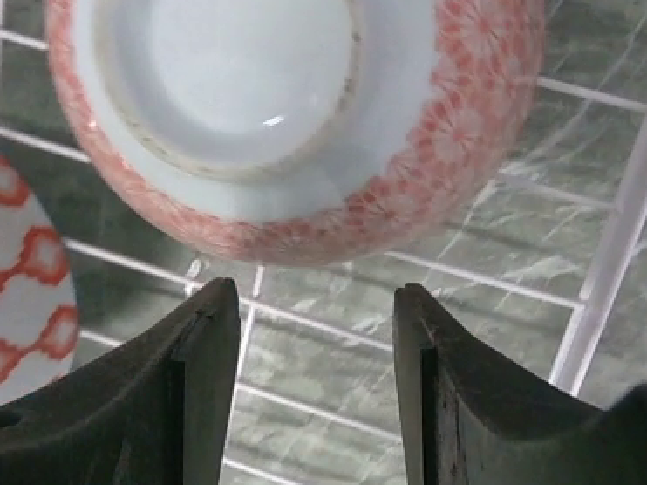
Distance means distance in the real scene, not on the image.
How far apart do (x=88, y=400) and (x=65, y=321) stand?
12.3cm

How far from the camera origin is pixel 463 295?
0.23 meters

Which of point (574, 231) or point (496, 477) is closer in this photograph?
point (496, 477)

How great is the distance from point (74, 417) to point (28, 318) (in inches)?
4.71

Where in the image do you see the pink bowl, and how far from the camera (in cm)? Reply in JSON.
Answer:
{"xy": [293, 27], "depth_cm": 11.5}

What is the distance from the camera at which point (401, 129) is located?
0.12m

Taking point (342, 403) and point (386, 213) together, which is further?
point (342, 403)

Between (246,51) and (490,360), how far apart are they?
6.6 cm

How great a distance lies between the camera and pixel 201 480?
11.0cm

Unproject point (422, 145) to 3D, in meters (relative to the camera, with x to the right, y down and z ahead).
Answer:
(0.018, -0.018, 0.124)

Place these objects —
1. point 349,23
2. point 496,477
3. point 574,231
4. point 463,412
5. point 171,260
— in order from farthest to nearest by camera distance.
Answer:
point 171,260
point 574,231
point 349,23
point 463,412
point 496,477

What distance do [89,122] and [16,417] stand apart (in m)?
0.07

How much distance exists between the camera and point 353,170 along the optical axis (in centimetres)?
12.5

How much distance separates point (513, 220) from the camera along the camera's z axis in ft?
0.71

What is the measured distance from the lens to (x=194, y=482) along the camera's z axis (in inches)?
4.06

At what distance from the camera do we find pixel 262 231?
13.5cm

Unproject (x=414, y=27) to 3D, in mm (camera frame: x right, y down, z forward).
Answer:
(15, -37, 115)

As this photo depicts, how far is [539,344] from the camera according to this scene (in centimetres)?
22.9
